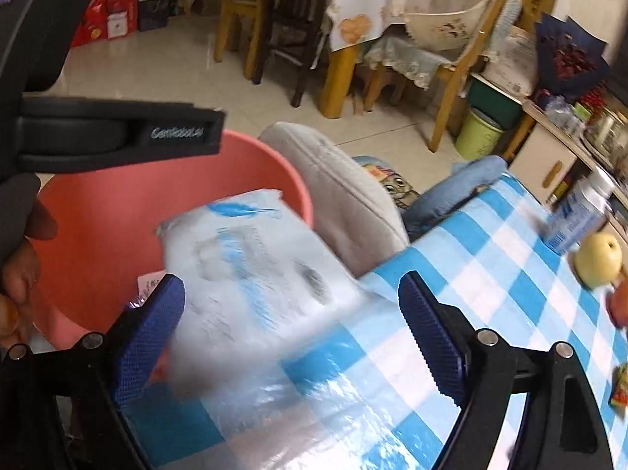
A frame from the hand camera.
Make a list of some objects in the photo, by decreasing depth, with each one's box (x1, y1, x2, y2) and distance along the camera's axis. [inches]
green trash bin: [455, 108, 503, 160], 50.7 in
beige cushion: [259, 122, 410, 277], 12.2 in

